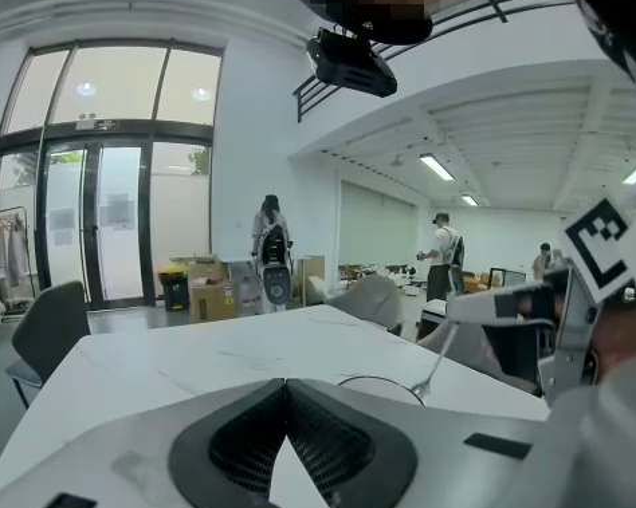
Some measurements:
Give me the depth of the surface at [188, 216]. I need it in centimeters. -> 243
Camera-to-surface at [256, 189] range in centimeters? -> 284
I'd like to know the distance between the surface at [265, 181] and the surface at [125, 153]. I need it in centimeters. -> 199
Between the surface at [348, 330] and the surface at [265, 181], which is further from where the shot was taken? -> surface at [265, 181]
